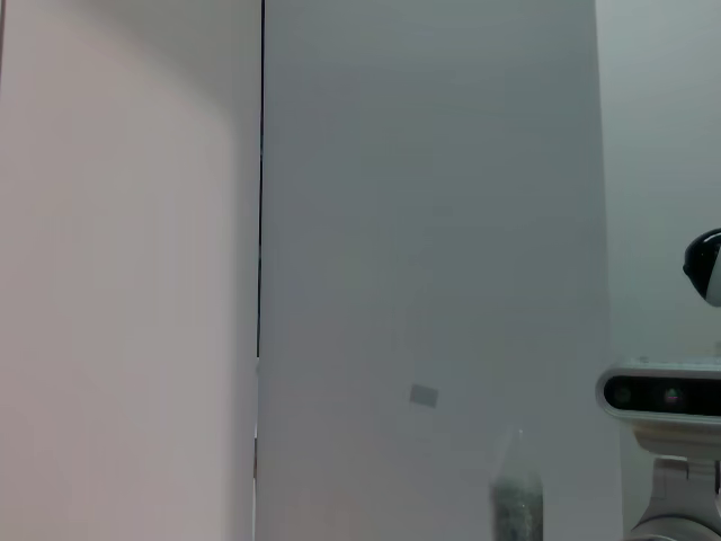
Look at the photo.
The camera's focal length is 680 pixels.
[INFO] the surface at 590,227 depth from viewpoint: 74 centimeters
[INFO] the surface at 312,174 depth: 83 centimeters
[INFO] the surface at 313,62 distance from viewpoint: 85 centimeters
[INFO] closest to lens, the surface at 644,44 or the surface at 532,32: the surface at 532,32
[INFO] the surface at 350,466 z-depth: 77 centimeters
